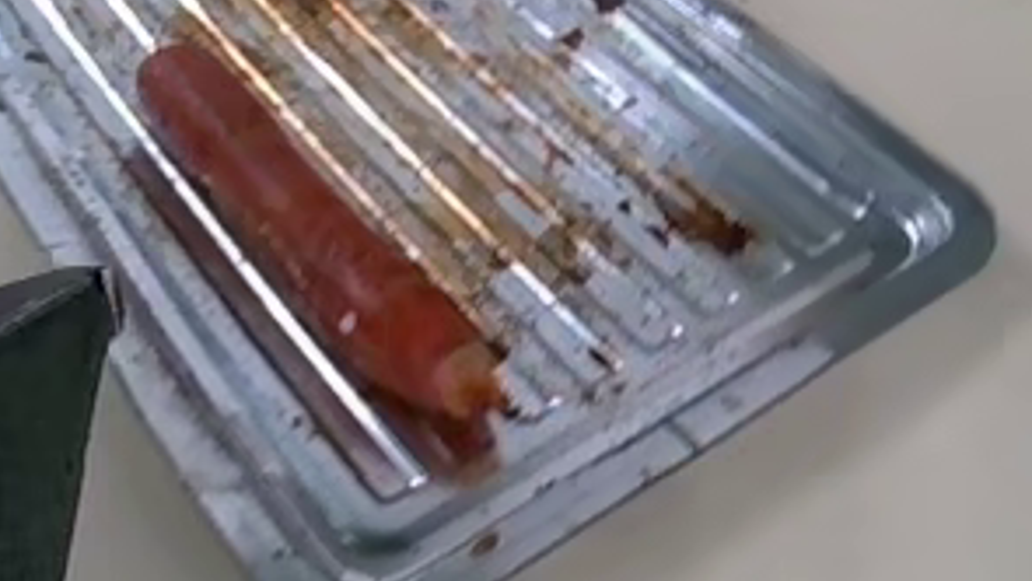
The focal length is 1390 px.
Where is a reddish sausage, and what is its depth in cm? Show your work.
Position in the image: (313, 232)
Edge pixels: (281, 291), (365, 217)
Size in the image = √((365 - 281)² + (291 - 217)²) = 112 px
True size ≈ 1.9 cm
Depth = focal length × true size / size in the image = 1390 × 1.9 / 112 = 23.6 cm
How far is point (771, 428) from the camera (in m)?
0.242
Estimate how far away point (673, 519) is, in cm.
22.8
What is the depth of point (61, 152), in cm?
26.6
